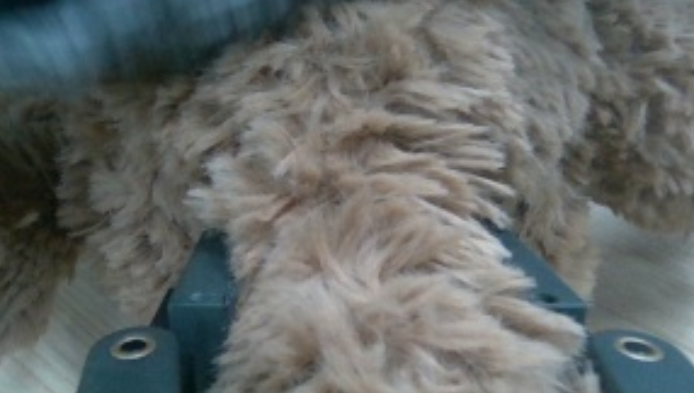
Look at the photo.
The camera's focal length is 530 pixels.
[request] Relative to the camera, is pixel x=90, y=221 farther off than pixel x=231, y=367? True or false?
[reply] True.
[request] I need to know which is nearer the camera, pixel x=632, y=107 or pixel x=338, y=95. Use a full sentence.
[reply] Looking at pixel x=632, y=107 and pixel x=338, y=95, what sits nearer the lens is pixel x=338, y=95.
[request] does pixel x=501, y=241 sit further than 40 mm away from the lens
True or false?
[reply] True.
